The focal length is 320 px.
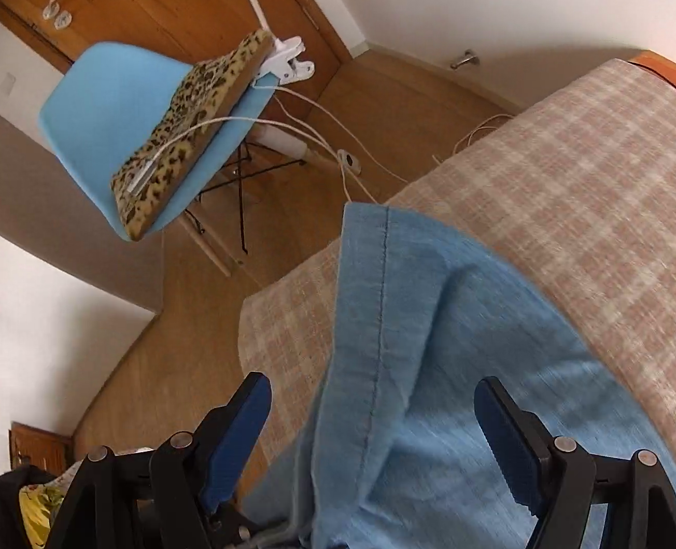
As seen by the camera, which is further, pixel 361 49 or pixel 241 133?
pixel 361 49

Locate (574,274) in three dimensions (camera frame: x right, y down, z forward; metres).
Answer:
(0.147, -0.002, 0.161)

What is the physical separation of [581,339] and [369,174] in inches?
30.61

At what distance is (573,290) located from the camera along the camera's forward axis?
0.517 feet

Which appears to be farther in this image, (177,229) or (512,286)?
(177,229)

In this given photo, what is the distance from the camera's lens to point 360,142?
0.934 m

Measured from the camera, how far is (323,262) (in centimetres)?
29.4

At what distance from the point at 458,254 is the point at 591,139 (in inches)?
6.75

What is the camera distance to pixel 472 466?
144 mm

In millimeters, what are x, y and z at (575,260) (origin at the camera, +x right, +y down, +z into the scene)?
(151, -11, 164)

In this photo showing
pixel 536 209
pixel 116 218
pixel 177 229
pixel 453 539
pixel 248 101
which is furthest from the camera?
pixel 177 229

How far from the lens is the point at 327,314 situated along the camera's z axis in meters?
0.253

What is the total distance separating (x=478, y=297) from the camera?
0.587 ft

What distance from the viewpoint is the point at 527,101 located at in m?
0.584

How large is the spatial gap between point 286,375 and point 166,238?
146.4 cm

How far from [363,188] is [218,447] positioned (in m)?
0.803

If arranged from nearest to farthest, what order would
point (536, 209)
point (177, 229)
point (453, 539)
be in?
point (453, 539)
point (536, 209)
point (177, 229)

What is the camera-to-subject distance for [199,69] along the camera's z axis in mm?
531

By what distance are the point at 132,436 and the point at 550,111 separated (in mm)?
1607

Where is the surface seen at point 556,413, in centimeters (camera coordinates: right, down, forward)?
(11.5, 7.4, 13.0)

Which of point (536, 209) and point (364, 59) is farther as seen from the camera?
point (364, 59)

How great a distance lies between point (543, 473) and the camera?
0.054 m

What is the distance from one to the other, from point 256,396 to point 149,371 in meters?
1.312
